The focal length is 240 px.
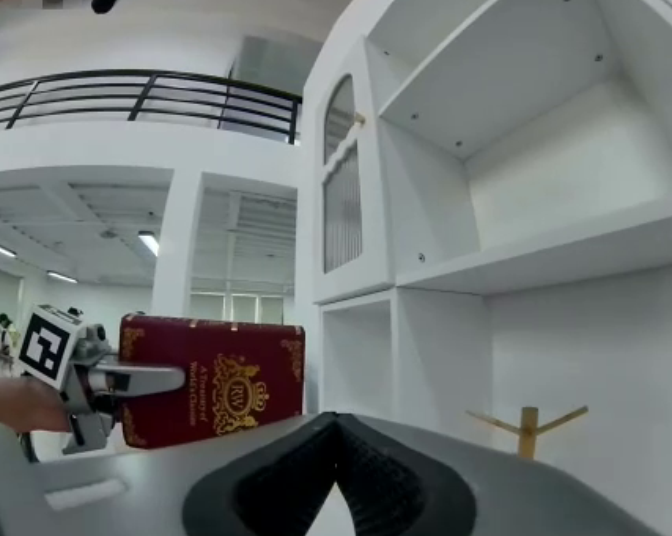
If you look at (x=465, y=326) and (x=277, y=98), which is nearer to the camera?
(x=465, y=326)

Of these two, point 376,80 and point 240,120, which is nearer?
point 376,80

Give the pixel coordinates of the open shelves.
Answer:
(573,170)

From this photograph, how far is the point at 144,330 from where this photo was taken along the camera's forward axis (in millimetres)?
216

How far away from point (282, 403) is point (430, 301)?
259mm

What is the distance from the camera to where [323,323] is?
549 millimetres

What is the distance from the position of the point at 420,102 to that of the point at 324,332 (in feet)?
1.661

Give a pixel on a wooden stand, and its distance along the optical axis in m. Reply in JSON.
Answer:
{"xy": [526, 428], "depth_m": 0.195}

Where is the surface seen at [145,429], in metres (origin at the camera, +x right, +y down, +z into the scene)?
(-0.217, 0.174, 0.187)

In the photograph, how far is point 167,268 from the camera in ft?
4.519

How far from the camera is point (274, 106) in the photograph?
87.09 inches

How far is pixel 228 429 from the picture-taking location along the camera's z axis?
0.221 metres

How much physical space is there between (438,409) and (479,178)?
0.466 meters

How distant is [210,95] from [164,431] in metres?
2.790

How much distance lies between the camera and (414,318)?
1.087ft

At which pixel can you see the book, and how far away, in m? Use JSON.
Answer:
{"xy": [221, 371], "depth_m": 0.233}

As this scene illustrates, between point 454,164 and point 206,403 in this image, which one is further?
point 454,164

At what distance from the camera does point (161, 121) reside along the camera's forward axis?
1769 mm

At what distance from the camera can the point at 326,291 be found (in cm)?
50.8

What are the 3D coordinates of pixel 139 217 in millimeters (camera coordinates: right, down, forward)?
(-2426, -696, 2491)
